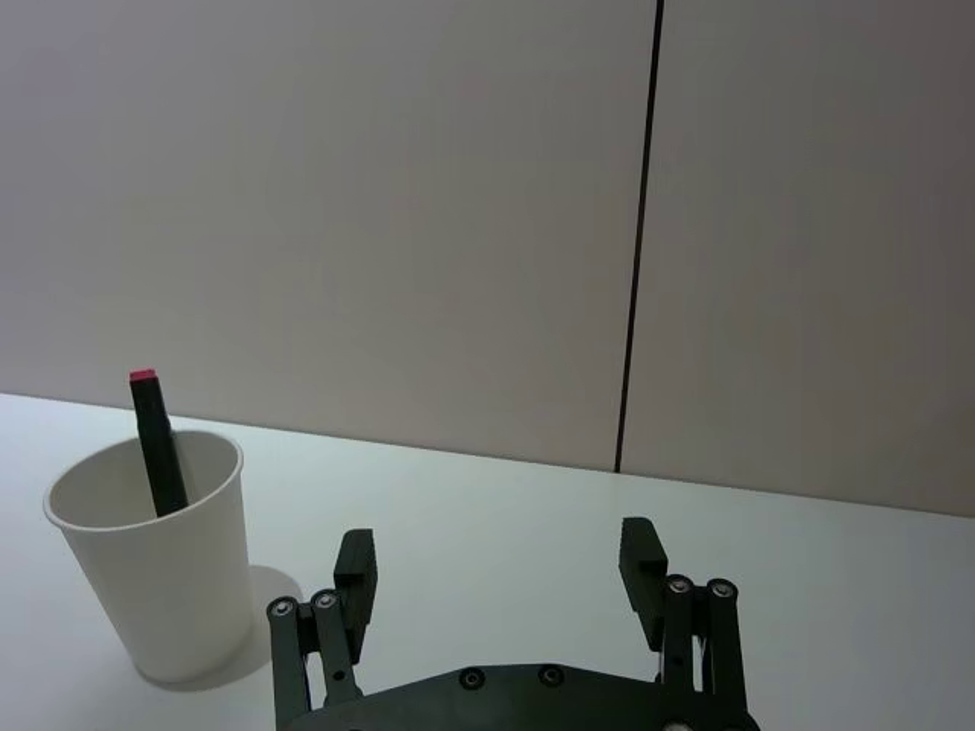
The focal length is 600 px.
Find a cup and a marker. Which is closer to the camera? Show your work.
Cup: at (154, 585), depth ≈ 28.6 cm
Marker: at (157, 448), depth ≈ 32.9 cm
Comparison: 28.6 < 32.9
Answer: cup
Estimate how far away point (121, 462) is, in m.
0.331
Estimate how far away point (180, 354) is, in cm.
57.2
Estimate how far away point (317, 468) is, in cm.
52.1
